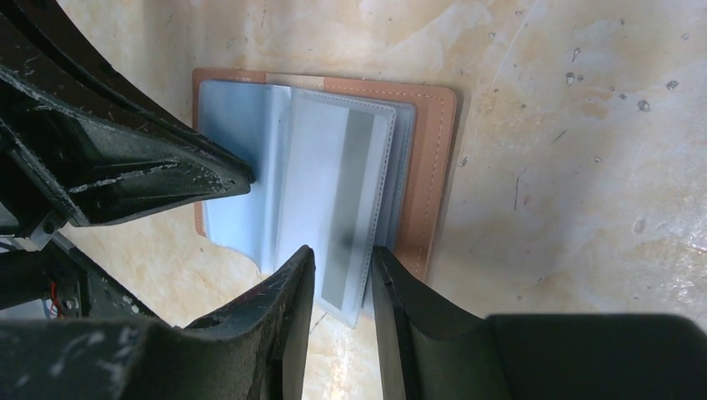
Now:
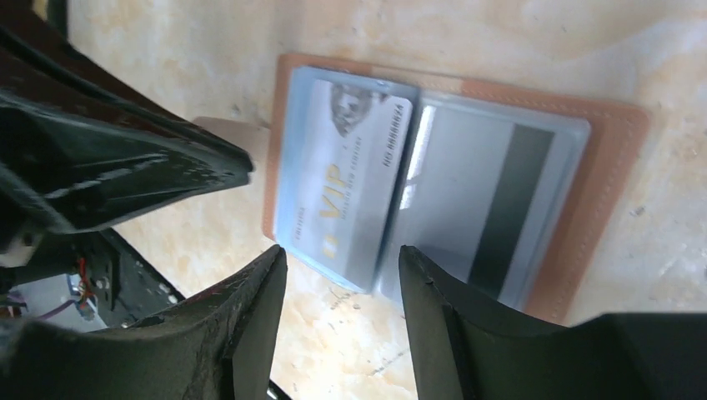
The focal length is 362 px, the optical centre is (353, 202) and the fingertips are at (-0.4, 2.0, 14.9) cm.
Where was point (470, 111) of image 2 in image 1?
[331, 102]
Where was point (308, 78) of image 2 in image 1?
[213, 89]
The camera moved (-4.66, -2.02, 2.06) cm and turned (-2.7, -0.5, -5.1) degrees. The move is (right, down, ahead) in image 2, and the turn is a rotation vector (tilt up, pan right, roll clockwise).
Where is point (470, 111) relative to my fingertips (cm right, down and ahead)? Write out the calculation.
Match in image 1: (331, 102)
Lens distortion: small
Without the rotation = (331, 102) rotated by (2.7, 0.5, 5.1) degrees = (344, 82)
Shift in x = 344 - 470 = -126 px
Pixels from centre = 344 - 353 = -9 px
Depth = (focal length * move right - pixels from centre * move ahead) / shift = (362 * (-4.66) - (-9) * 2.06) / (-126) = (-1686.92 - (-18.54)) / (-126) = -1668.38 / (-126) = 13.2 cm
Right of the camera = (x - centre x) * depth / focal length = (470 - 353) * 13.2 / 362 = 4.3 cm
Down from the camera = (y - centre y) * depth / focal length = (111 - 202) * 13.2 / 362 = -3.3 cm
Offset = (right, down, depth) - fingertips = (4.3, -3.3, 13.2) - (-0.4, 2.0, 14.9) = (4.7, -5.3, -1.7) cm
Is that point where the fingertips would close? no
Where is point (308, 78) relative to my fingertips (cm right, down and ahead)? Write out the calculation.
Match in image 1: (213, 89)
Lens distortion: small
Without the rotation = (213, 89) rotated by (2.7, 0.5, 5.1) degrees = (226, 58)
Shift in x = 226 - 308 = -82 px
Pixels from centre = 226 - 353 = -127 px
Depth = (focal length * move right - pixels from centre * move ahead) / shift = (362 * (-4.66) - (-127) * 2.06) / (-82) = (-1686.92 - (-261.62)) / (-82) = -1425.3 / (-82) = 17.4 cm
Right of the camera = (x - centre x) * depth / focal length = (308 - 353) * 17.4 / 362 = -2.2 cm
Down from the camera = (y - centre y) * depth / focal length = (78 - 202) * 17.4 / 362 = -6.0 cm
Offset = (right, down, depth) - fingertips = (-2.2, -6.0, 17.4) - (-0.4, 2.0, 14.9) = (-1.8, -8.0, 2.5) cm
Is that point where the fingertips would close? no
